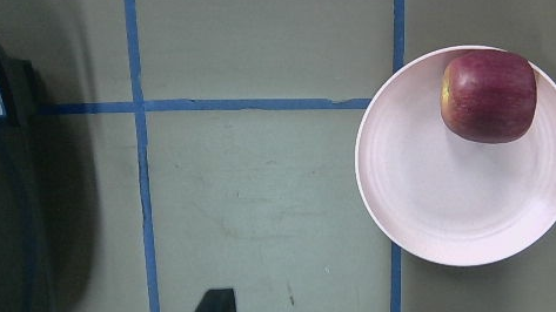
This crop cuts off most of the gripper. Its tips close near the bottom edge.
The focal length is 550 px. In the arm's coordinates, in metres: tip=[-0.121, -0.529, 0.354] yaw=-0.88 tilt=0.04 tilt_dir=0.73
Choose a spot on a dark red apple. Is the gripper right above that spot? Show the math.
Dark red apple: at (488, 92)
Going straight down, the gripper lands at: (383, 149)
Offset right in the image ≈ 0.080 m
Offset up in the image ≈ 0.052 m
Image right, in the arm's axes = (cos(yaw), sin(yaw)) = (cos(-0.88), sin(-0.88)) = (0.637, -0.771)
Image up, in the arm's axes = (-sin(yaw), cos(yaw)) = (0.771, 0.637)
Move = offset right × image right + offset up × image up = 0.080 × (0.637, -0.771) + 0.052 × (0.771, 0.637) = (0.091, -0.029) m
Goal = tip + move = (-0.121, -0.529) + (0.091, -0.029) = (-0.030, -0.558) m
Length of the move = √(0.091² + (-0.029)²) = 0.096 m
Lined up (within 0.02 m)? 0.096 ≥ 0.02, so no
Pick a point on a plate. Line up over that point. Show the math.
Plate: at (460, 201)
Going straight down, the gripper lands at: (383, 149)
Offset right in the image ≈ 0.072 m
Offset up in the image ≈ -0.051 m
Image right, in the arm's axes = (cos(yaw), sin(yaw)) = (cos(-0.88), sin(-0.88)) = (0.637, -0.771)
Image up, in the arm's axes = (-sin(yaw), cos(yaw)) = (0.771, 0.637)
Move = offset right × image right + offset up × image up = 0.072 × (0.637, -0.771) + (-0.051) × (0.771, 0.637) = (0.007, -0.088) m
Goal = tip + move = (-0.121, -0.529) + (0.007, -0.088) = (-0.114, -0.617) m
Length of the move = √(0.007² + (-0.088)²) = 0.088 m
Already lined up (within 0.02 m)? 0.088 ≥ 0.02, so no
